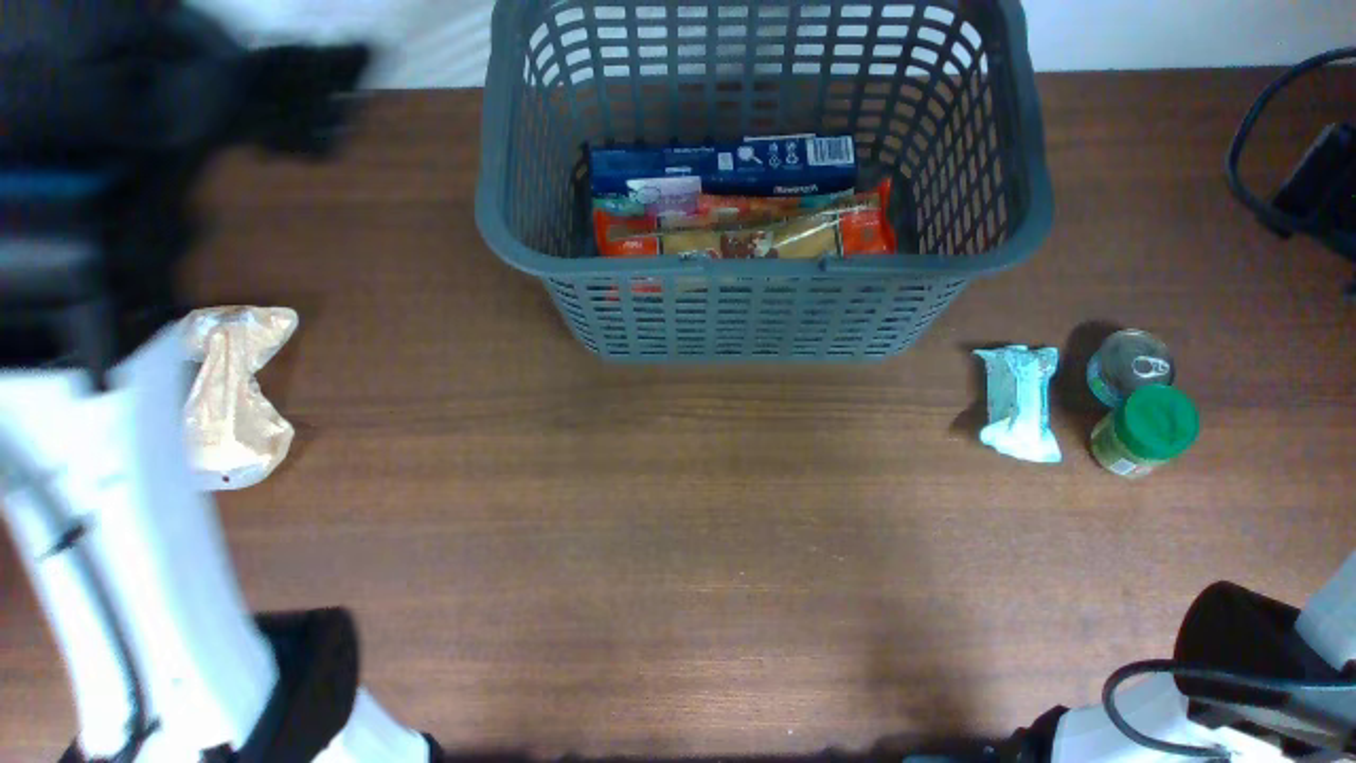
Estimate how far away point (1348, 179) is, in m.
0.530
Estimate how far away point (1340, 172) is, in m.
0.549
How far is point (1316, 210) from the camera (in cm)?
53.5
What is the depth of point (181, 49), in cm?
40.8
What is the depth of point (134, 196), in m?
0.322
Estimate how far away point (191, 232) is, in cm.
35.8
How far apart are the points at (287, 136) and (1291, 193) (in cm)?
55.6
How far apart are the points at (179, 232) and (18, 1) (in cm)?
8.6
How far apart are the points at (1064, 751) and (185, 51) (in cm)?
66.7
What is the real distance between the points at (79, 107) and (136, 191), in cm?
4.9
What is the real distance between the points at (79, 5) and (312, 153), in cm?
18.2
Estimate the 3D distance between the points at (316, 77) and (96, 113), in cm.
13.6
